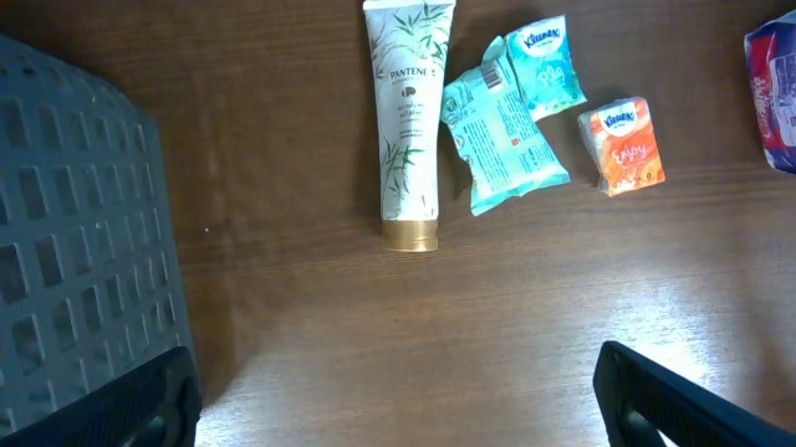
[request] Using a camera-centered coordinate system with x forward, y left, z up, where is the Pantene tube, in millimeters?
[reply] 328, -7, 164
